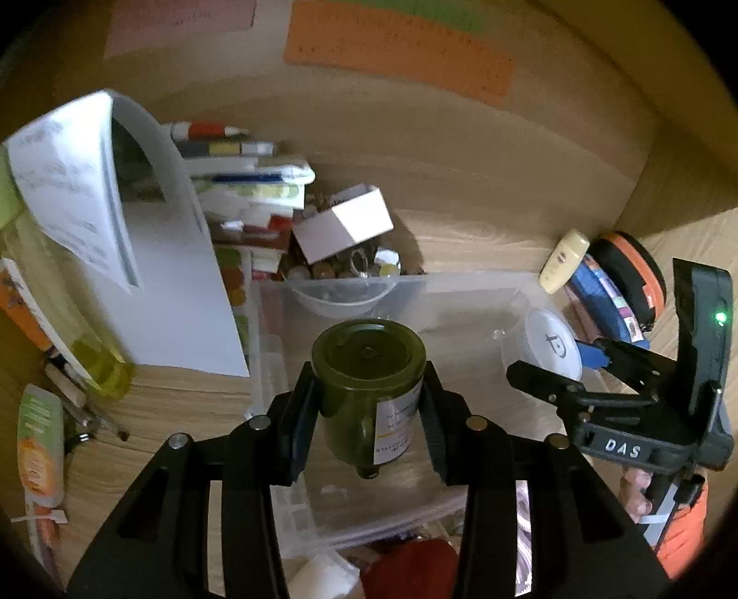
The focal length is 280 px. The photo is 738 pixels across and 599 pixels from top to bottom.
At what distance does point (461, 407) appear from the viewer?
87 mm

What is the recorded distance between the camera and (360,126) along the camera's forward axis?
0.636 feet

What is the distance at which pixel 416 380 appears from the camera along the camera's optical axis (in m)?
0.10

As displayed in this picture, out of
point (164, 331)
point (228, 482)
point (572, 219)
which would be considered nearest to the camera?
point (228, 482)

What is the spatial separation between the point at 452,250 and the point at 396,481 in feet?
0.79

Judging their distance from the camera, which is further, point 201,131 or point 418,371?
point 201,131

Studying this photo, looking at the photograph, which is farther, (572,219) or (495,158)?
(572,219)

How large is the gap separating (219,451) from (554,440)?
0.336 ft

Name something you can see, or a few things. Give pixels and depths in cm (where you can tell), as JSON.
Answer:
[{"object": "dark green bottle", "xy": [369, 369], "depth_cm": 10.7}, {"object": "white box", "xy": [346, 221], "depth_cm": 20.0}, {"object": "orange-black case", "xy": [632, 272]}, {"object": "curled white paper", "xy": [152, 258]}, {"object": "clear plastic bin", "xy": [461, 295]}]

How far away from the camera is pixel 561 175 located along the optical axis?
0.800 feet

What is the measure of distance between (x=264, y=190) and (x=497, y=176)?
0.727 ft

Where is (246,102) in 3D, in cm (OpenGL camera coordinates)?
(-9.0, 14.6, -16.0)

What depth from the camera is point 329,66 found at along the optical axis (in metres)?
0.15

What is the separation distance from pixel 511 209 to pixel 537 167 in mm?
59

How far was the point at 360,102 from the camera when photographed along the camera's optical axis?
0.587 ft

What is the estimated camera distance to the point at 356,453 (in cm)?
10.3

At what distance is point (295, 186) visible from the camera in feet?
0.48

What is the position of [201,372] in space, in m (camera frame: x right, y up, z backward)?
(-0.137, -0.062, -0.200)
